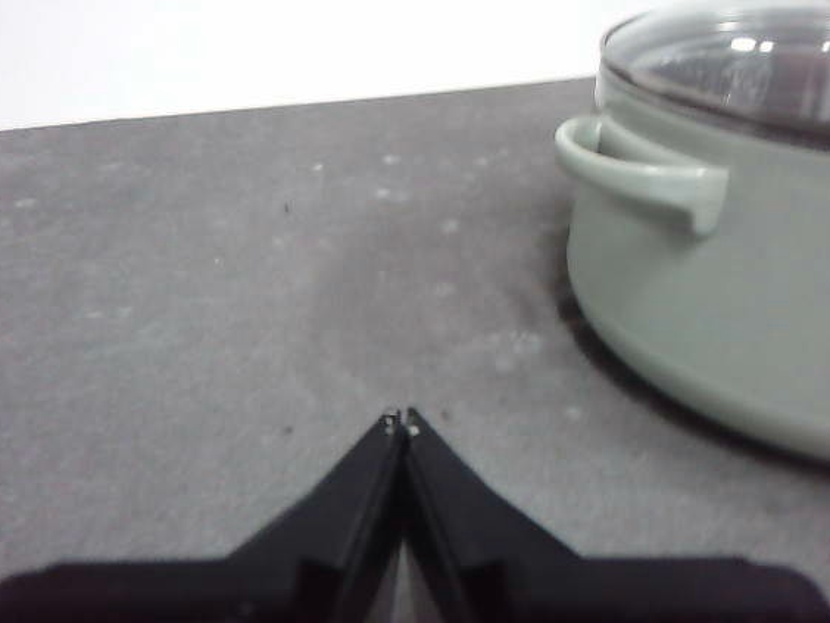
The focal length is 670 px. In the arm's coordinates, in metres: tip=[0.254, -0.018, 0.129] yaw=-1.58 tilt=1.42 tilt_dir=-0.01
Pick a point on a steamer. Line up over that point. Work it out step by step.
Steamer: at (743, 267)
Where the gripper would land: below the image
Gap right in the image ≈ 0.122 m
Gap up in the image ≈ 0.111 m
Image right, in the arm's axes = (cos(yaw), sin(yaw)) = (cos(-1.58), sin(-1.58)) = (-0.009, -1.000)
Image up, in the arm's axes = (-sin(yaw), cos(yaw)) = (1.000, -0.009)
Move = gap right · image right + gap up · image up = 0.122 · (-0.009, -1.000) + 0.111 · (1.000, -0.009) = (0.110, -0.123) m
Target = tip + move = (0.254, -0.018) + (0.110, -0.123) = (0.364, -0.141) m
Length of the move = √(0.110² + (-0.123)²) = 0.165 m
Lined up already (within 0.02 m)? 0.165 ≥ 0.02, so no
